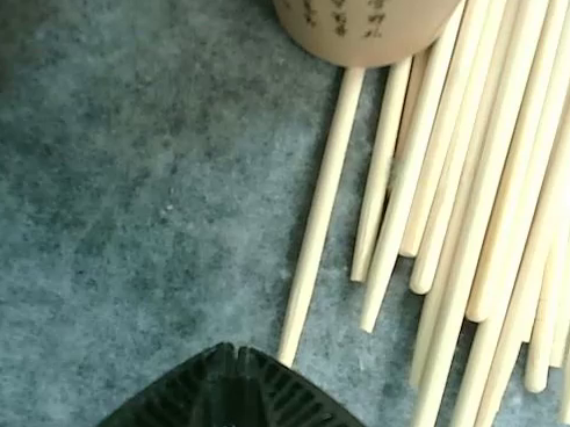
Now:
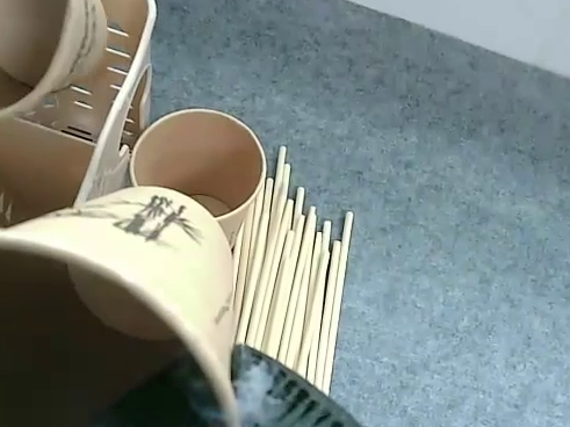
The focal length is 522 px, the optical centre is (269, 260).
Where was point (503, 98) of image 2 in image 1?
out of view
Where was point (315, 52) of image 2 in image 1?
out of view
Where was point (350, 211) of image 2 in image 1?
out of view
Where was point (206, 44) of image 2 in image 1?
out of view
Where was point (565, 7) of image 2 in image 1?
out of view
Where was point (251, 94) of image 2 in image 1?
out of view
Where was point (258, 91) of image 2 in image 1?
out of view
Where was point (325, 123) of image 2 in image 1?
out of view
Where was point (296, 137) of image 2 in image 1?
out of view
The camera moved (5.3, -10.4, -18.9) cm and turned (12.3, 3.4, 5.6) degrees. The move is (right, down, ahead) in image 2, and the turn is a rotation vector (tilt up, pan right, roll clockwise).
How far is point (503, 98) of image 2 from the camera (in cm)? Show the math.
Same point in image 1: out of view, so can't triangulate
Depth ≈ 46.7 cm
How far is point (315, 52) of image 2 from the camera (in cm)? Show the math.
Same point in image 1: out of view, so can't triangulate
Depth ≈ 44.4 cm
